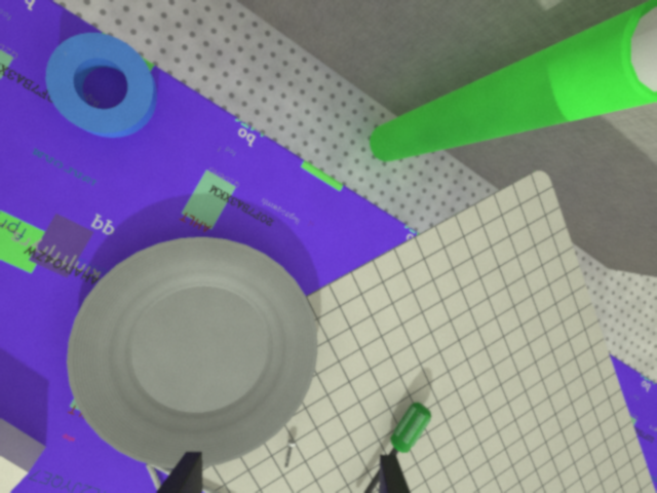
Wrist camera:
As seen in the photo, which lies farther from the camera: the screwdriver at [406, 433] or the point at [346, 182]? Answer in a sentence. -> The point at [346, 182], it's more distant.
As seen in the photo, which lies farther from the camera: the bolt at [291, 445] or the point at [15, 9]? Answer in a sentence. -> The bolt at [291, 445], it's more distant.
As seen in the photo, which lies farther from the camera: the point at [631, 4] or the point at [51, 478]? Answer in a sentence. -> The point at [631, 4], it's more distant.
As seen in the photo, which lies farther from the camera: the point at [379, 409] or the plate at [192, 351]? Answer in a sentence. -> The point at [379, 409], it's more distant.
